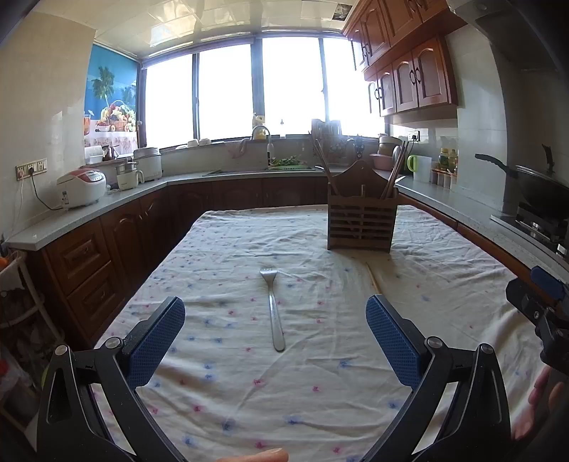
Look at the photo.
Question: checking depth order, the surface at (169,175) or the surface at (395,320) nearer the camera?
a: the surface at (169,175)
b: the surface at (395,320)
Answer: b

Question: From this vantage point, how far off is the surface at (246,223)?
a: 122.3 centimetres
b: 236.2 centimetres
c: 63.3 centimetres
Answer: c

Question: Is the surface at (208,86) more in the foreground than the surface at (447,339)?
a: No
b: Yes
Answer: a

